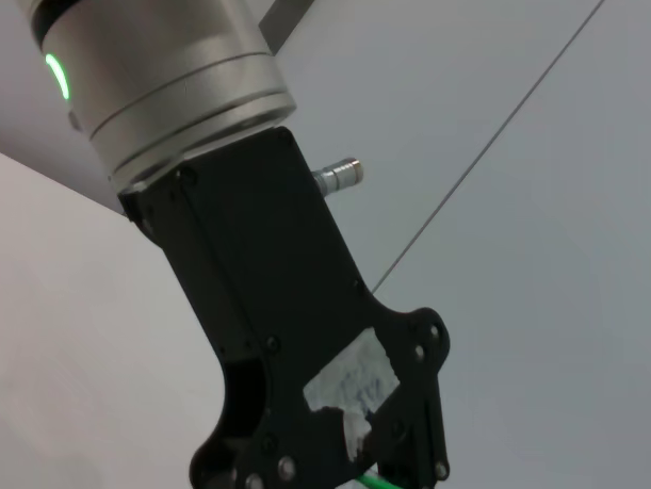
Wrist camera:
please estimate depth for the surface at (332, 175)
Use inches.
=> Around 5.7 inches.
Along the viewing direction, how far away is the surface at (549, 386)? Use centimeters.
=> Approximately 41.3 centimeters.
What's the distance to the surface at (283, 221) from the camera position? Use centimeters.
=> Estimated at 12.5 centimeters.
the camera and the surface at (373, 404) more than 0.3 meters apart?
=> no
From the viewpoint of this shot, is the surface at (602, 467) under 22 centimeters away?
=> no
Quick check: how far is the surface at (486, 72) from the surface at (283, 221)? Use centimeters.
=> It's about 45.3 centimeters.
